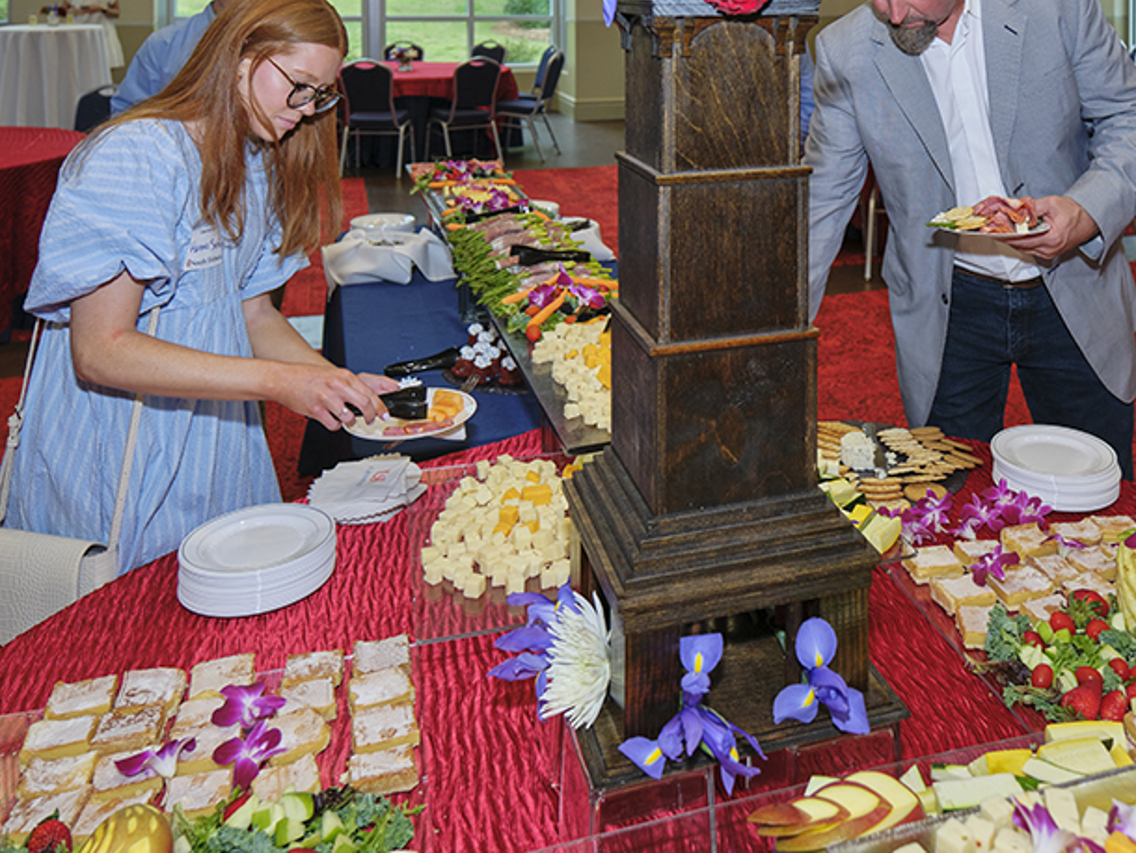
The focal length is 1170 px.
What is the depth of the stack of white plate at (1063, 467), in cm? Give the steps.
Endpoints: (991, 454), (1121, 470)
Real span ≈ 18.5 cm
Span in pixels = √((1121 − 991)² + (470 − 454)²) = 131 px
Depth = focal length × real span ÷ span in pixels = 1170 × 18.5 ÷ 131 = 165.2 cm
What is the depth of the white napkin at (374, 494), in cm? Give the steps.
Endpoints: (308, 503), (426, 485)
Real span ≈ 16.6 cm
Span in pixels = √((426 − 308)² + (503 − 485)²) = 119 px
Depth = focal length × real span ÷ span in pixels = 1170 × 16.6 ÷ 119 = 163.2 cm
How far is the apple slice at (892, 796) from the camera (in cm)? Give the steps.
Endpoints: (862, 834), (921, 816)
Real span ≈ 4.6 cm
Span in pixels = √((921 − 862)² + (834 − 816)²) = 62 px
Depth = focal length × real span ÷ span in pixels = 1170 × 4.6 ÷ 62 = 86.8 cm
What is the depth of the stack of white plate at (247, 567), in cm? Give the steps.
Endpoints: (177, 573), (335, 546)
Real span ≈ 19.2 cm
Span in pixels = √((335 − 177)² + (573 − 546)²) = 160 px
Depth = focal length × real span ÷ span in pixels = 1170 × 19.2 ÷ 160 = 140.4 cm
